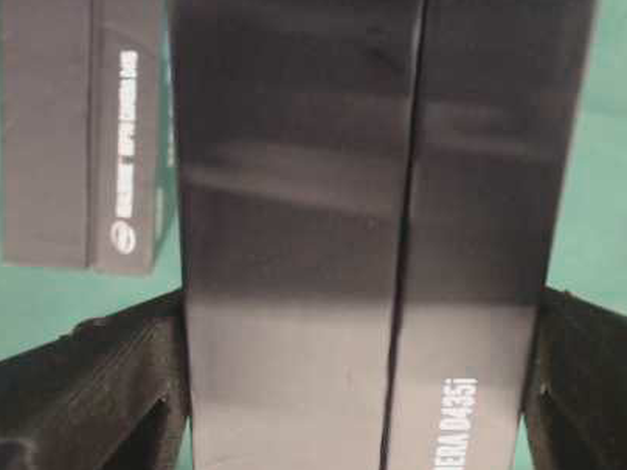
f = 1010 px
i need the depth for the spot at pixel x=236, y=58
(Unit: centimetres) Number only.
11.3
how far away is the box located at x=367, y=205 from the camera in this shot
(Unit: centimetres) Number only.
12.3
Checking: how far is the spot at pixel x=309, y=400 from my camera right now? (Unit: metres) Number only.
0.144
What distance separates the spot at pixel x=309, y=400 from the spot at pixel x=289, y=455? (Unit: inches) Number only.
0.5
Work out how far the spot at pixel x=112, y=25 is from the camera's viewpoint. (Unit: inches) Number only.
13.7
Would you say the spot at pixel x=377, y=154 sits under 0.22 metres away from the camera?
yes
